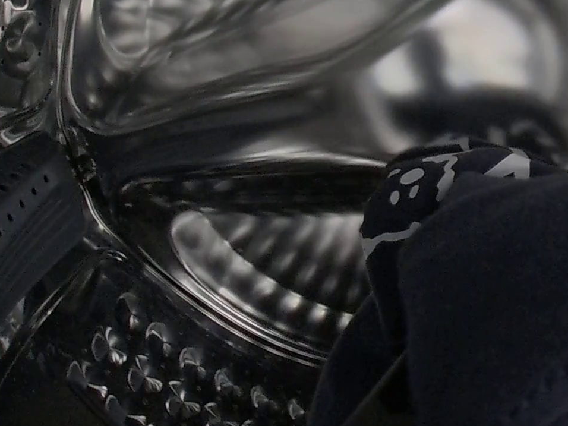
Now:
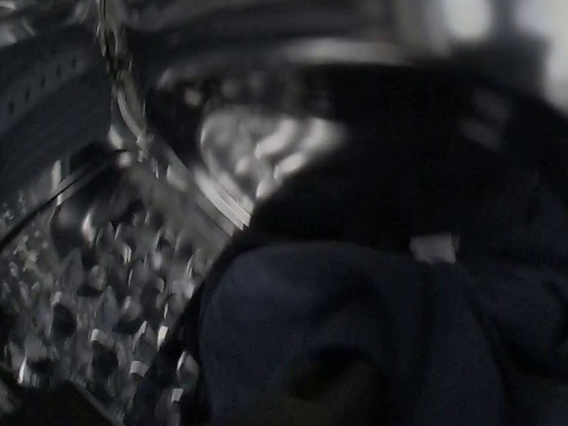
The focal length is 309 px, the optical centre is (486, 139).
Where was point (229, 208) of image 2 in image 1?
[207, 297]
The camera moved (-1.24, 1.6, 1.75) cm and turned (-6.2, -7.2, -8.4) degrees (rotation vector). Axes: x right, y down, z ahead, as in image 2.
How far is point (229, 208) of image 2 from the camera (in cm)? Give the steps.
Match in image 1: (207, 297)
Lens distortion: too large to triangulate
Estimated depth ~ 15.7 cm
